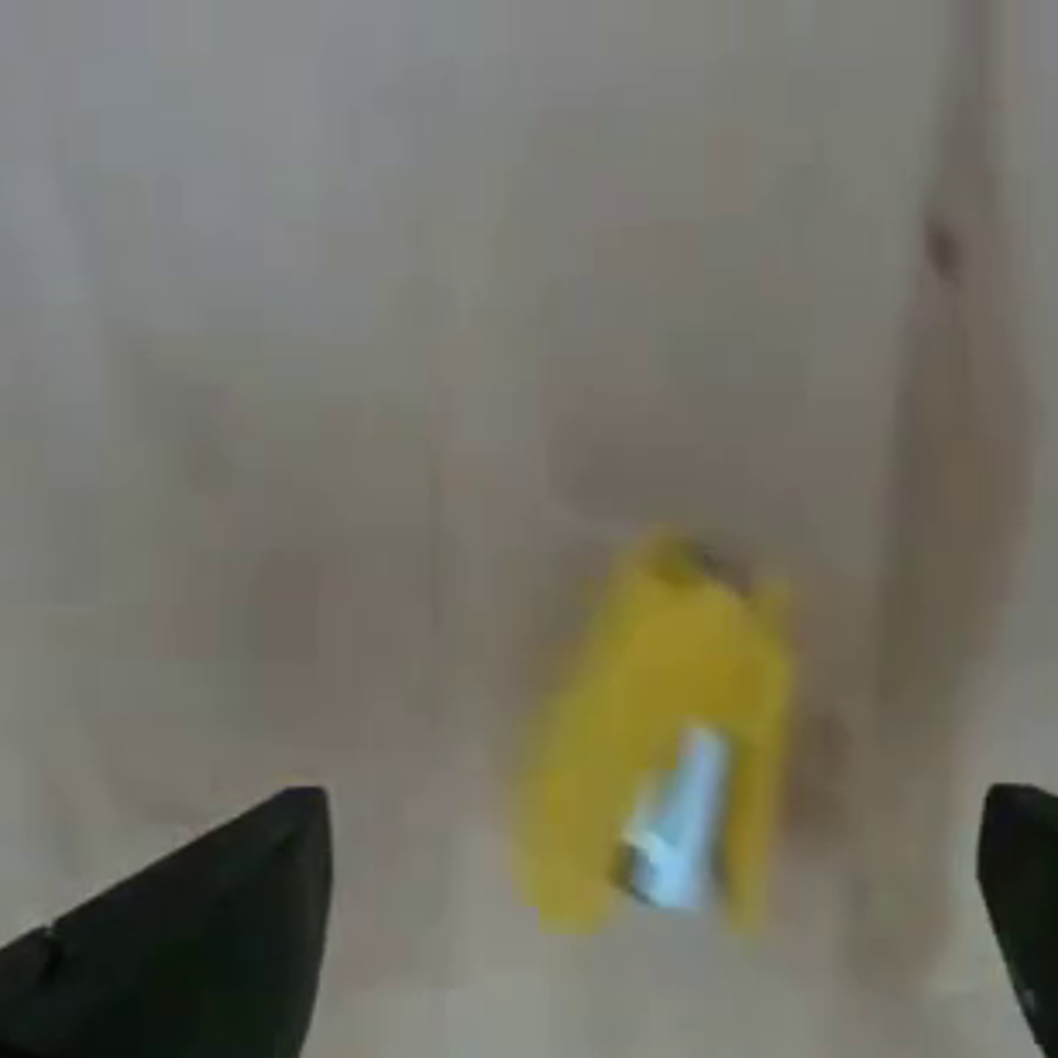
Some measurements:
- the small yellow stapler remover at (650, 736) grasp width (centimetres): 3
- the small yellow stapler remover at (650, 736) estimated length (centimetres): 4
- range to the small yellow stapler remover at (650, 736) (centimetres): 11
